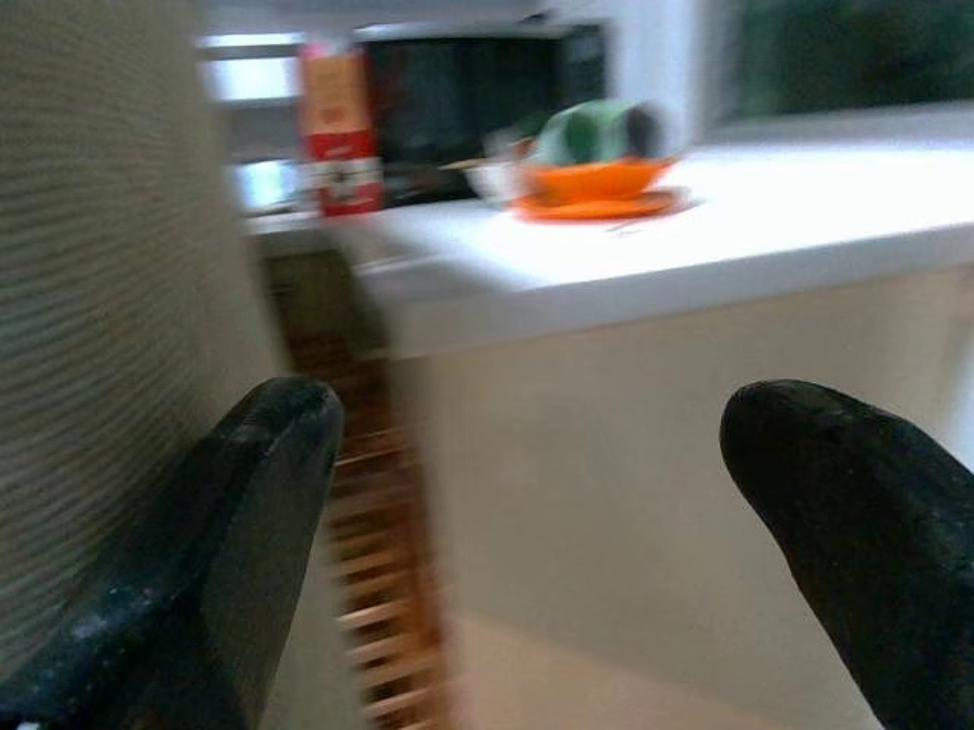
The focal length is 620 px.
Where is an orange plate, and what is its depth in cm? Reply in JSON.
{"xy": [658, 201], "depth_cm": 70.9}
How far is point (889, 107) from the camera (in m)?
0.834
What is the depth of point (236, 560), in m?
0.064
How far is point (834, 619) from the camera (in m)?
0.080
